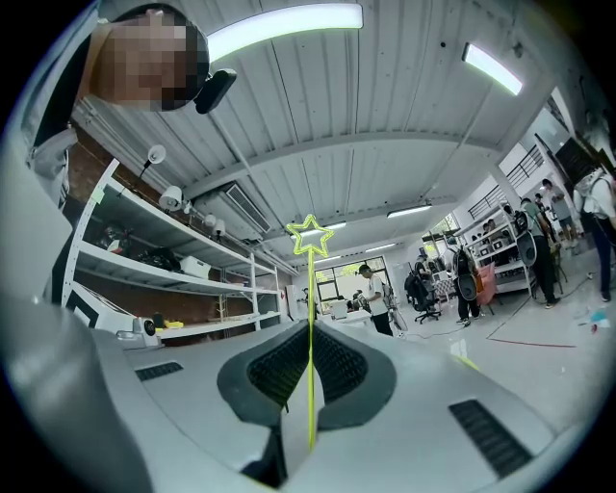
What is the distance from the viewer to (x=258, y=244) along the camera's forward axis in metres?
3.268

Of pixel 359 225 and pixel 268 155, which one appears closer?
pixel 268 155

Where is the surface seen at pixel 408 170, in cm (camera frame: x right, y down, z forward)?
(187.3, -147.3, 229.6)

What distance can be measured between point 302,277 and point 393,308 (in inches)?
165.76

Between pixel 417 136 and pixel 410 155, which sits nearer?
pixel 417 136

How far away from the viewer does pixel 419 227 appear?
4829mm

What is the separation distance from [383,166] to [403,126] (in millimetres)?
758

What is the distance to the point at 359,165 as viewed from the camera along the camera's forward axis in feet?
6.941

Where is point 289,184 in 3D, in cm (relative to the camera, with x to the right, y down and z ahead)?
(-36.5, -105.2, 229.3)

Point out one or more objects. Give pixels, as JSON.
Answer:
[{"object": "thin yellow-green star stick", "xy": [310, 290]}]

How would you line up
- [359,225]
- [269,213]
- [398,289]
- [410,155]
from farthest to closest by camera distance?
[398,289]
[359,225]
[269,213]
[410,155]

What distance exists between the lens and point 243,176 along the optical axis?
1935 millimetres

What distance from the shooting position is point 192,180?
170.5 cm

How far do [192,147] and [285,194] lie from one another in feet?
5.246

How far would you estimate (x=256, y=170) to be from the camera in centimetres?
167.6

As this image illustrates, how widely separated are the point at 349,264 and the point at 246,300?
4191mm

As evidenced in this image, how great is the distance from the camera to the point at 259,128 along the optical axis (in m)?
1.347

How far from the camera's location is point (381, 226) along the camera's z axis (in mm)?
4328
